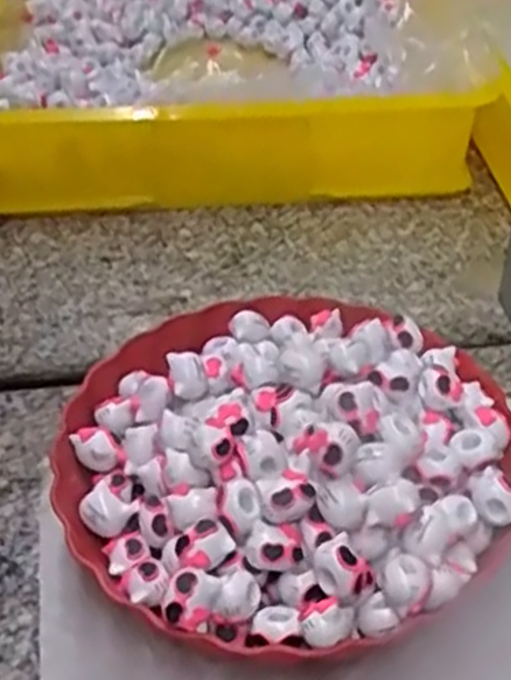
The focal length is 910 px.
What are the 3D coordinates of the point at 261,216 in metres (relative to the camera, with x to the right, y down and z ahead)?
(0.005, -0.098, 0.725)

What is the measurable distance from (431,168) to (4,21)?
49.6 cm

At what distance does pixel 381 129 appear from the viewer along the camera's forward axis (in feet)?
2.29

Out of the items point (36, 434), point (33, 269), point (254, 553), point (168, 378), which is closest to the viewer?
point (254, 553)

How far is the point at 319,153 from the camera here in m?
0.71

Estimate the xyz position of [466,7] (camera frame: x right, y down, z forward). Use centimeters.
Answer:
(17.5, -27.6, 75.3)

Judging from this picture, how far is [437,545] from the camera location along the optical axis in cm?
41.6

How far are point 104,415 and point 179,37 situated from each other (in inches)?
22.58

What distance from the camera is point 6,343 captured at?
2.020 feet

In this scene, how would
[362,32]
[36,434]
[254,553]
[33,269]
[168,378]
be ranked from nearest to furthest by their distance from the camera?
[254,553], [168,378], [36,434], [33,269], [362,32]

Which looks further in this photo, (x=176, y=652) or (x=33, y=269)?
(x=33, y=269)

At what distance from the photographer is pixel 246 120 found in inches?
26.31

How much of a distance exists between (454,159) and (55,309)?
13.30 inches

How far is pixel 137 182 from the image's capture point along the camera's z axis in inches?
28.67

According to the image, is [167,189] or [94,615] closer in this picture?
[94,615]

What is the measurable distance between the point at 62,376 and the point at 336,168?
27.9cm

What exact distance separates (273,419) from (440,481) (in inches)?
3.64

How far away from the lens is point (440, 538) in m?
0.42

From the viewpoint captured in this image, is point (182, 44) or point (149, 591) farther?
point (182, 44)

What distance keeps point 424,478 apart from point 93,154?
1.239 feet

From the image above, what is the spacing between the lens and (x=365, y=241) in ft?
2.31

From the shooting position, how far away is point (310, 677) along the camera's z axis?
1.414 ft

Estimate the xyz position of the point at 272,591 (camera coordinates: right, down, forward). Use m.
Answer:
(0.008, 0.123, 0.442)
